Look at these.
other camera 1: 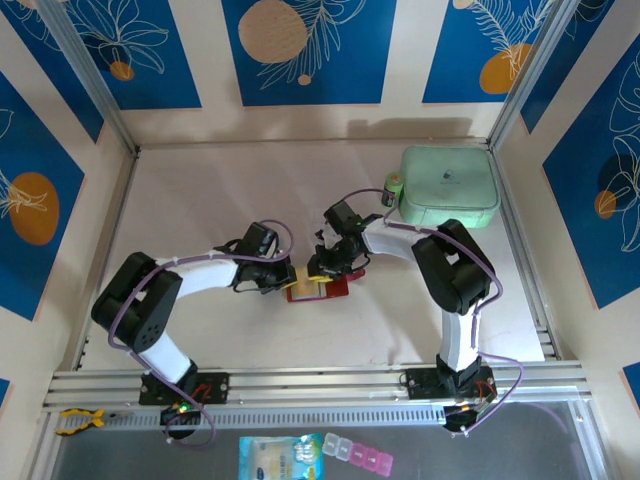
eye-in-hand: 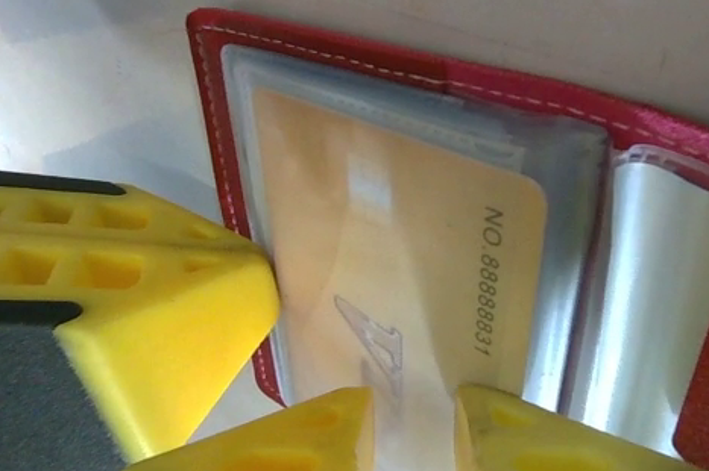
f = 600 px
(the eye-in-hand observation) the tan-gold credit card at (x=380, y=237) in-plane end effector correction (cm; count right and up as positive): -0.6, +2.6
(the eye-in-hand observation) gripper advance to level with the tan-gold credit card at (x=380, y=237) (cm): 1.1
